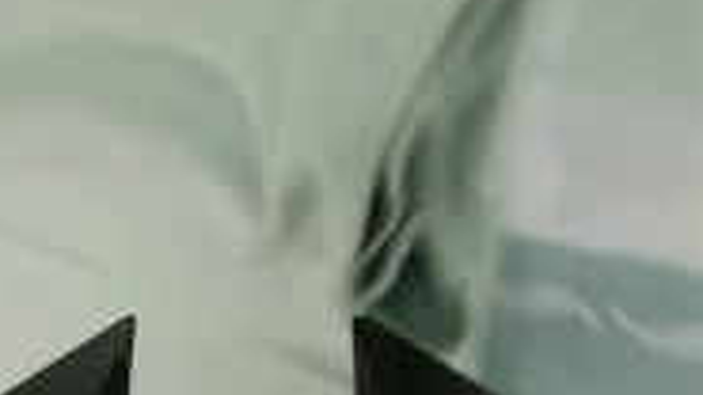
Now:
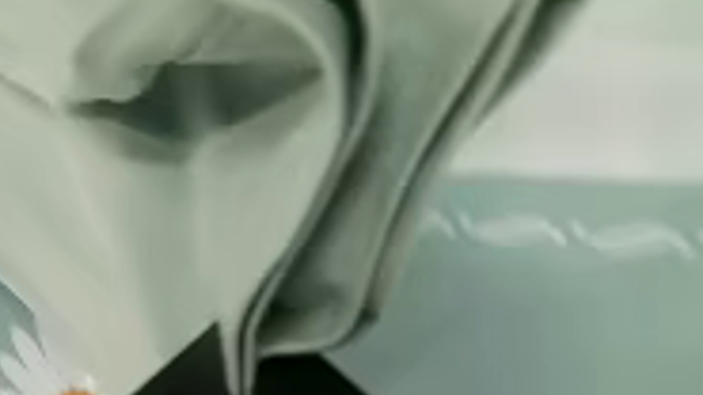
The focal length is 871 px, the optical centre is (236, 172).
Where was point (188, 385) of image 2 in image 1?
on the gripper
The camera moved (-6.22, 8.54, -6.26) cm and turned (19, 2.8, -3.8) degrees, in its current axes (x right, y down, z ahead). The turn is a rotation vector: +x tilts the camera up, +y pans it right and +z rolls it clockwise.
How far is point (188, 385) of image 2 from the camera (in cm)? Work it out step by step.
Same point in image 1: it moves with the camera, so can't triangulate
Depth ≈ 15.2 cm
